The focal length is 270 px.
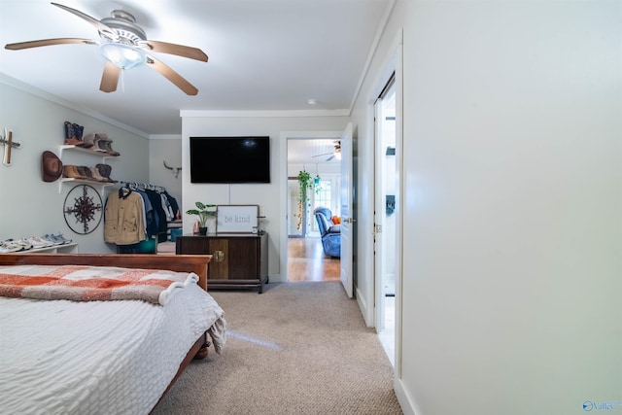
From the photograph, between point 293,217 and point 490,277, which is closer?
point 490,277

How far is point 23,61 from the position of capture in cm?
246

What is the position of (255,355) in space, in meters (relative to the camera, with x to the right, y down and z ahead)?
(-0.41, 1.09, 2.01)

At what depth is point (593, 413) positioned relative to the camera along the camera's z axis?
50cm

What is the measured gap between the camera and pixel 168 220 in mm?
4719

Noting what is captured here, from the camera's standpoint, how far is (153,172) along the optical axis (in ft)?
16.7

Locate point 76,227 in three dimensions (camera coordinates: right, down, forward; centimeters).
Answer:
(-310, 27, 361)

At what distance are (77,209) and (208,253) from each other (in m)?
1.90

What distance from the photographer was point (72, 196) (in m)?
3.53

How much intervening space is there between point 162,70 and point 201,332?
187 centimetres

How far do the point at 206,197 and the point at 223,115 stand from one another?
1.20 meters

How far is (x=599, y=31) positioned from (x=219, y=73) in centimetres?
281

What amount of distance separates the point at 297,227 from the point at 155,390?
26.3 feet

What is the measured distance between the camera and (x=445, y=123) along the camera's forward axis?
40.2 inches

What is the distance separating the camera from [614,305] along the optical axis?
1.51 ft

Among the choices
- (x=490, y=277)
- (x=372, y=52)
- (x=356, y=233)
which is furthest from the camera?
(x=356, y=233)

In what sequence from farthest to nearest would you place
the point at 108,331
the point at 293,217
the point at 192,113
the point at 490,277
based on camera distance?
the point at 293,217
the point at 192,113
the point at 108,331
the point at 490,277

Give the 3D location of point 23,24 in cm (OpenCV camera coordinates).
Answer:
(-202, -128, 191)

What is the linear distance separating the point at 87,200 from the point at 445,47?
14.9 feet

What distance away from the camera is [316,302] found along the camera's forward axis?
121 inches

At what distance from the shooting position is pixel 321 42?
2.16 meters

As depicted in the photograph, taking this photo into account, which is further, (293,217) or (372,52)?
(293,217)

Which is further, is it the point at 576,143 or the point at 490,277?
the point at 490,277
